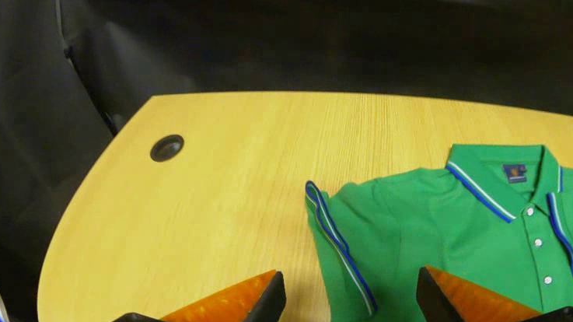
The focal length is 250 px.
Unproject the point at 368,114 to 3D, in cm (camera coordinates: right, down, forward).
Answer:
(10.2, -6.7, 29.5)

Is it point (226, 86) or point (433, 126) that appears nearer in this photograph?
point (433, 126)

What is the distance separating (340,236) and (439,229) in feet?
0.29

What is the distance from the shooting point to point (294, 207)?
0.23 metres

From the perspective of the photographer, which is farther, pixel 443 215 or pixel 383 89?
pixel 383 89

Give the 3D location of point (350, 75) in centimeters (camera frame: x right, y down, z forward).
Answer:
(8.2, -13.1, 30.8)

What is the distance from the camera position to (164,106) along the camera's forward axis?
38.1cm

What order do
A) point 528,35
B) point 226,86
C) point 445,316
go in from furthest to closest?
point 226,86
point 528,35
point 445,316

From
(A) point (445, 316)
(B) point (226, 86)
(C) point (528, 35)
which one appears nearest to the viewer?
(A) point (445, 316)

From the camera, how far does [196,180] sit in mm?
268

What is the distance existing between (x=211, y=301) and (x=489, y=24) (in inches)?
15.53

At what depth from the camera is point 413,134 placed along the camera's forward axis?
0.860 feet

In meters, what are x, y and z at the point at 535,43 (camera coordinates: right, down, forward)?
(0.332, -0.188, 0.169)

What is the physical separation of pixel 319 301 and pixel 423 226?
115 mm

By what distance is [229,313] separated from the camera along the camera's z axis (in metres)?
0.09

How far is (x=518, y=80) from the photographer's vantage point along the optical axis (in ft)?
0.77

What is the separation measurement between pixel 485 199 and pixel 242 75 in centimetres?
36.4

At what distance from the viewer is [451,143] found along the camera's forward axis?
0.788 ft

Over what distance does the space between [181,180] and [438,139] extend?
306mm

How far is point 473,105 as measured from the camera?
0.886 ft

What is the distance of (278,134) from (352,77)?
135mm

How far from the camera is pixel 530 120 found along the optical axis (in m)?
0.23
